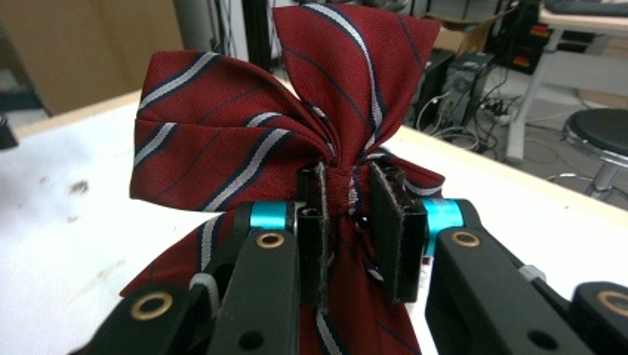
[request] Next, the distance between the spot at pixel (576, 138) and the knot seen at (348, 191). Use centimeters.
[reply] My estimate is 112.0 cm.
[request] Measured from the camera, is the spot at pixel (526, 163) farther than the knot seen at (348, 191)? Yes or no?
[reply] Yes.
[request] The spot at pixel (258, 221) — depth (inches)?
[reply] That's 3.2 in.
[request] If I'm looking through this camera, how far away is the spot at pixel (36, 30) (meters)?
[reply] Depth: 1.411 m.
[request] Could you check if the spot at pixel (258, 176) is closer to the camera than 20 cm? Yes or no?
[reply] Yes.
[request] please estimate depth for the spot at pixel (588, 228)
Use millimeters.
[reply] 315 mm from the camera.
